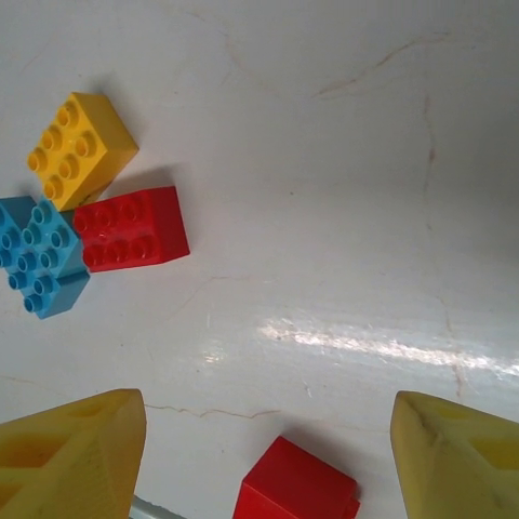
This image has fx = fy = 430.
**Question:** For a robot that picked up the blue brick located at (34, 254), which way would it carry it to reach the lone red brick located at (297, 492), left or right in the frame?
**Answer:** Right.

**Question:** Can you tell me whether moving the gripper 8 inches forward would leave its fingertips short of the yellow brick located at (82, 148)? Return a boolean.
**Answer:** False

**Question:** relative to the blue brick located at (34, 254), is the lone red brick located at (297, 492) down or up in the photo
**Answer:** Down.

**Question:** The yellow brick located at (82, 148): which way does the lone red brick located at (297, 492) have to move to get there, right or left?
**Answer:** Left.

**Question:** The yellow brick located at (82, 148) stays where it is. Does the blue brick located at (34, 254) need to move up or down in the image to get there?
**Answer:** Up.

